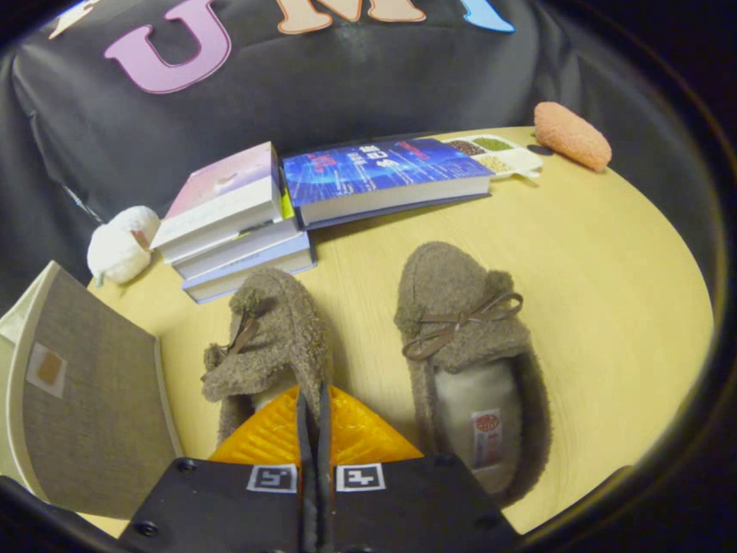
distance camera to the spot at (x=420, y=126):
618 mm
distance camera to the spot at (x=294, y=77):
453 mm
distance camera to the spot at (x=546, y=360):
195 mm
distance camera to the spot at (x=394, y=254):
310 mm
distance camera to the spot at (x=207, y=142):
512 mm
